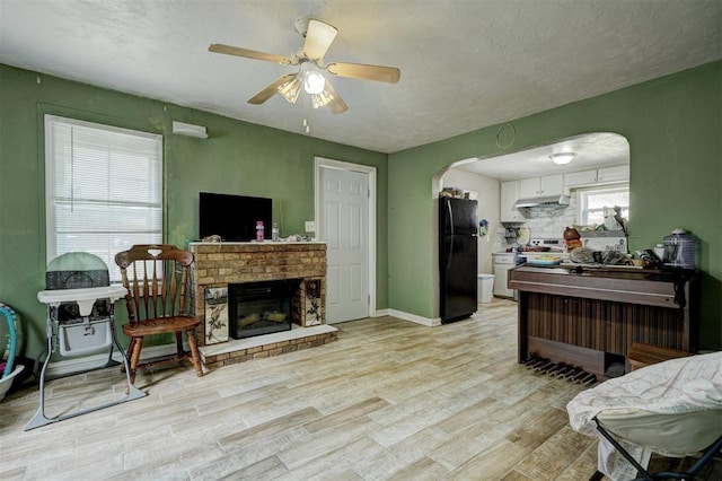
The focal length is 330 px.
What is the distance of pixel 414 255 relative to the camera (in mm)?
4871

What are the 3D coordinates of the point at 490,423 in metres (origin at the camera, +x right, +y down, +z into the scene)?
(0.84, 1.19, 2.16)

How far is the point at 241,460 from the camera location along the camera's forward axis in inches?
70.8

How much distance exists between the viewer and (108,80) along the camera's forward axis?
2873 mm

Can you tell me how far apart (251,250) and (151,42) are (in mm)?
1905

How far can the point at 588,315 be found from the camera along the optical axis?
2.87 m

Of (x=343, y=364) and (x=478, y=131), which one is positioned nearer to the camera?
(x=343, y=364)

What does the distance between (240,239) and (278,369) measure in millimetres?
1452

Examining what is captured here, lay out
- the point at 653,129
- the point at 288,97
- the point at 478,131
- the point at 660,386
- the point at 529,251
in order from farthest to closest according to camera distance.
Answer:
the point at 529,251 > the point at 478,131 > the point at 653,129 > the point at 288,97 > the point at 660,386

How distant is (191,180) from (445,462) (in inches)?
132

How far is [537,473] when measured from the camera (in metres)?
1.70

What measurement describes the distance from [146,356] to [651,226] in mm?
4691

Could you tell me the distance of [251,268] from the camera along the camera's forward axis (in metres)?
3.48

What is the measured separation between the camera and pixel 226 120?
372 cm

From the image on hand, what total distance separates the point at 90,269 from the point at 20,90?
1530 millimetres

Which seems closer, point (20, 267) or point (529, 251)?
point (20, 267)

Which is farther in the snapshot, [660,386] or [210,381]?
[210,381]

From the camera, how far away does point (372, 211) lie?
5.11 meters

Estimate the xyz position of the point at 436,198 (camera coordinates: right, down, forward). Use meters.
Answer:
(1.06, -0.60, 4.68)

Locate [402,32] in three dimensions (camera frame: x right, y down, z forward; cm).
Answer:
(27, -134, 215)

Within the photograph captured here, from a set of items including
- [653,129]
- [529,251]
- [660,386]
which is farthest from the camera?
[529,251]

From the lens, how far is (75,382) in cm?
275

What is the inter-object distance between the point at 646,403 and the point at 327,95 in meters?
2.42
